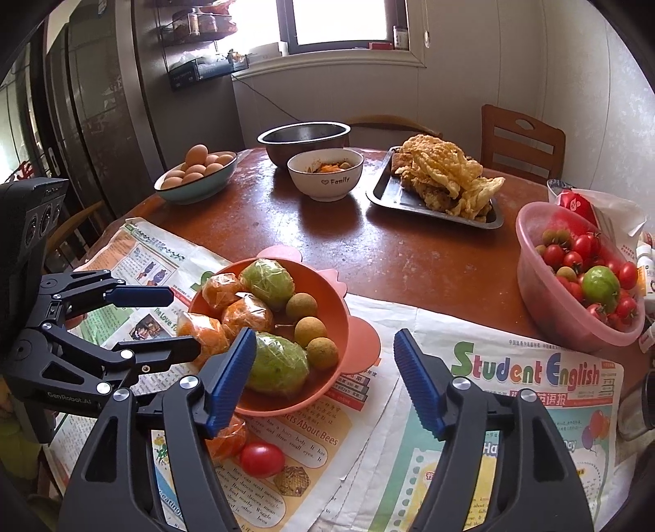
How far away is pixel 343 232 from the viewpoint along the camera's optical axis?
31.5 cm

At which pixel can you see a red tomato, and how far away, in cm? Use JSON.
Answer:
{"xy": [262, 459], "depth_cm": 12.0}

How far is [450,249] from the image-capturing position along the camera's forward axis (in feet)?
0.910

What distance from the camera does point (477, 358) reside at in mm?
172

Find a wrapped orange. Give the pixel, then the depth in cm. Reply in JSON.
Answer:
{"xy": [229, 440], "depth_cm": 12.1}

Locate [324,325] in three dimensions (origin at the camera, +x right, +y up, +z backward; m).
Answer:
(0.000, -0.043, -0.196)

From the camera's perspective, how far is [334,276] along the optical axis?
8.76 inches

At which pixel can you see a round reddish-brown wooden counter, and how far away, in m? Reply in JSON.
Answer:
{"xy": [409, 254], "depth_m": 0.277}

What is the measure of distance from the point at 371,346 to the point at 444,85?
116.4 centimetres

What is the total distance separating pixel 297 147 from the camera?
402 millimetres

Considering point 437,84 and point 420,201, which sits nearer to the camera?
point 420,201

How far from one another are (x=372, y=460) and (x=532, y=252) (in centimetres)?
20.8

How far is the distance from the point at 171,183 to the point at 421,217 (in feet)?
1.468

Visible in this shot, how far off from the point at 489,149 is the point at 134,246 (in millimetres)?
1127

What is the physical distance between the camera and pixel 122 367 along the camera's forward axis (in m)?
0.089

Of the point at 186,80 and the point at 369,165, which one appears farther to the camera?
the point at 186,80

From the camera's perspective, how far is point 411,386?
90mm

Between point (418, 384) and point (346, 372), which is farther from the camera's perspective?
point (346, 372)

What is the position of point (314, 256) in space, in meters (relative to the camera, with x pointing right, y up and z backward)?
(-0.011, 0.015, -0.286)

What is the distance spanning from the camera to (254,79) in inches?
36.55

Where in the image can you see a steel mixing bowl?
(305, 138)
